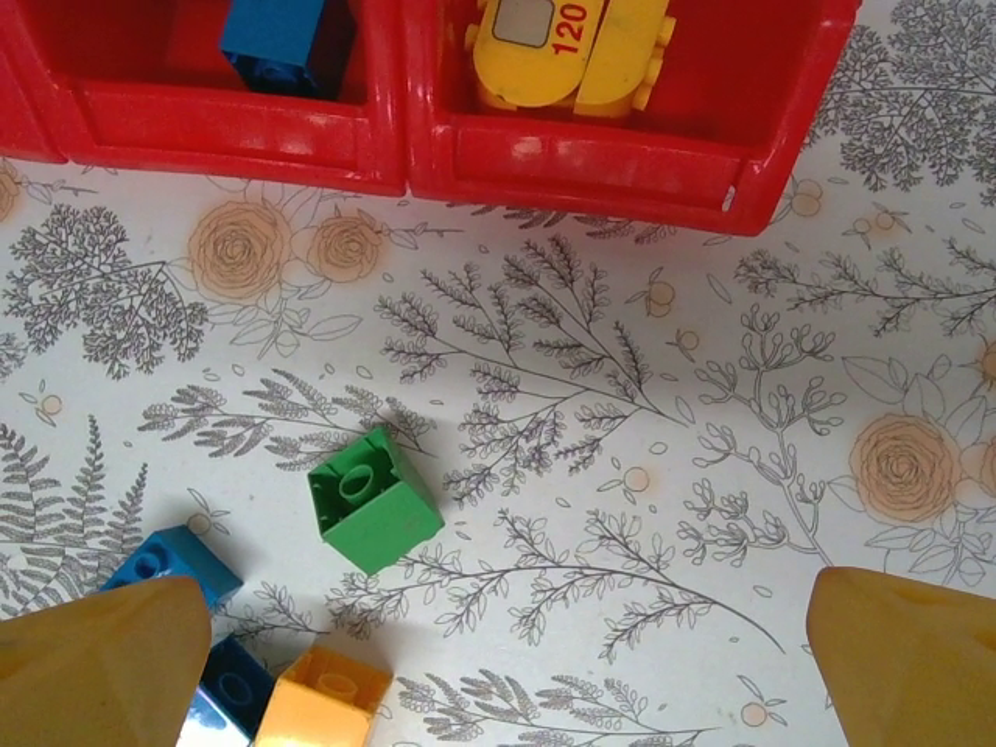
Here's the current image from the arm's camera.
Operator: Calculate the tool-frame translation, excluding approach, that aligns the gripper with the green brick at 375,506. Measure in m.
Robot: 0.040 meters to the left, 0.047 meters down
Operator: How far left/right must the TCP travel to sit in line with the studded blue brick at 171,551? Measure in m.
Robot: 0.111 meters to the left
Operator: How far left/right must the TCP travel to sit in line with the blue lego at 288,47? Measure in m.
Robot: 0.073 meters to the left
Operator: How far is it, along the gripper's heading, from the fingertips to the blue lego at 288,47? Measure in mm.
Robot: about 164 millimeters
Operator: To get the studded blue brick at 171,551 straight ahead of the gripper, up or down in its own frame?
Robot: down
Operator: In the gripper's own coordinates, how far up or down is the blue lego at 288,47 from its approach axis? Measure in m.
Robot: 0.086 meters up
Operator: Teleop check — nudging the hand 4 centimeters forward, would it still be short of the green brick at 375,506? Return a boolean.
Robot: true
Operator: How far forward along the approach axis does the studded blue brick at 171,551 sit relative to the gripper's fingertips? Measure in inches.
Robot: about 3.5 inches
